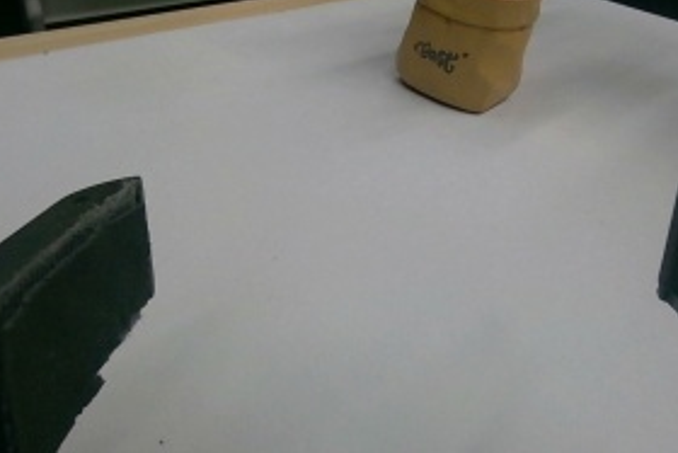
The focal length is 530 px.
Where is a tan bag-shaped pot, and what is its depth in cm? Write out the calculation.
Pixel: (466, 35)
Endpoints: (411, 21), (523, 53)
Span in the image = sqrt((523 - 411)**2 + (53 - 21)**2) = 116 px
True span ~ 7.4 cm
Distance = focal length * true span / span in the image = 530 * 7.4 / 116 = 33.8 cm
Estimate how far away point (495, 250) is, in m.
0.231
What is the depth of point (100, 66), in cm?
34.5
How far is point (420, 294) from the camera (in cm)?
20.3
